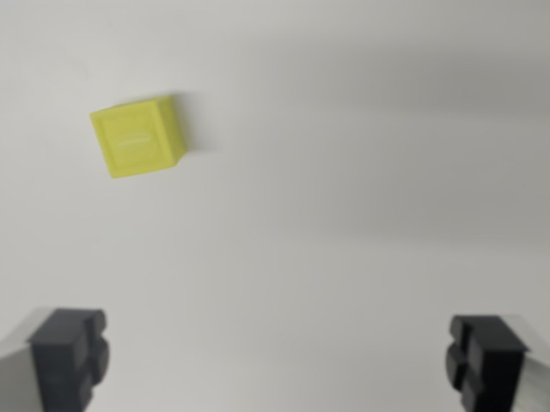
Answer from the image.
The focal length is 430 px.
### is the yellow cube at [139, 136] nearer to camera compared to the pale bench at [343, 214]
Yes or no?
yes

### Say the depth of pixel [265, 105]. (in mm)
396 millimeters

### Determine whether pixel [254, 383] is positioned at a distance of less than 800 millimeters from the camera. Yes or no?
yes

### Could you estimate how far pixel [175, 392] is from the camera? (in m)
0.497 meters

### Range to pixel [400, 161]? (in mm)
418 millimeters

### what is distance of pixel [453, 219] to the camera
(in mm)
438 millimeters

